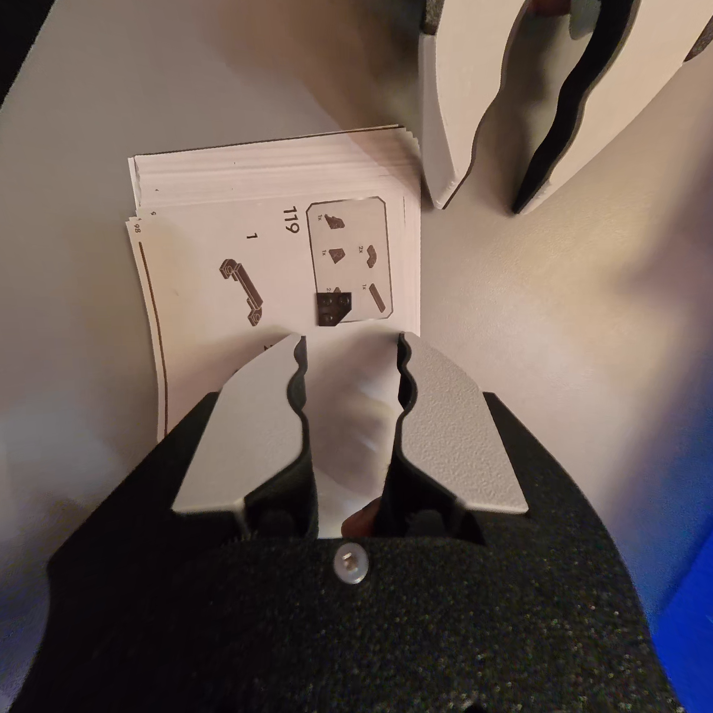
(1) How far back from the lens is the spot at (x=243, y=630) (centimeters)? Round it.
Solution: Approximately 4 cm.
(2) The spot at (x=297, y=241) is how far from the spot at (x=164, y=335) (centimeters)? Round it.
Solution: Approximately 8 cm.
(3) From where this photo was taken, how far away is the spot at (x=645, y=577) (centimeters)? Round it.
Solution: Approximately 17 cm.
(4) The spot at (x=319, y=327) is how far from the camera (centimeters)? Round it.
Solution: Approximately 15 cm.
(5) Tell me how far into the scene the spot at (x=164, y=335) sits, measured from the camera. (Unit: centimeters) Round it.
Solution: Approximately 15 cm.
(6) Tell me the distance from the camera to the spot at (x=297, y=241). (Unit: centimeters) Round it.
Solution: Approximately 14 cm.
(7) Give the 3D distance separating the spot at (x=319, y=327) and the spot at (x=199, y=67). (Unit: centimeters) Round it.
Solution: Approximately 12 cm.
